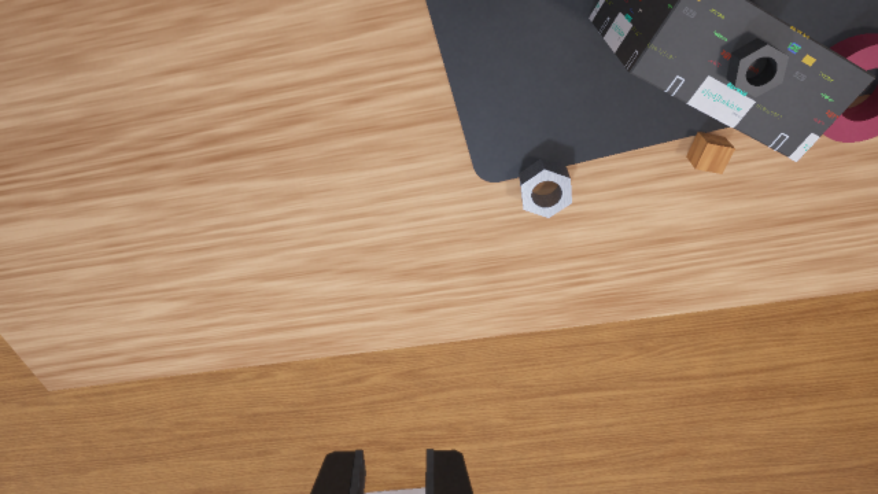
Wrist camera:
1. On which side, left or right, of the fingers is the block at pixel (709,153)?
right
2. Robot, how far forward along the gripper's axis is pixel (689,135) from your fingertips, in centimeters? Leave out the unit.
26
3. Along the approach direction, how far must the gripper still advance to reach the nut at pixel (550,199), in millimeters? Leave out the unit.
261
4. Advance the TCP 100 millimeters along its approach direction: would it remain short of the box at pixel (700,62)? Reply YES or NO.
YES
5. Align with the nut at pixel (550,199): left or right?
right
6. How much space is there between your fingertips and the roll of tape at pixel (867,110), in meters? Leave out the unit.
0.37
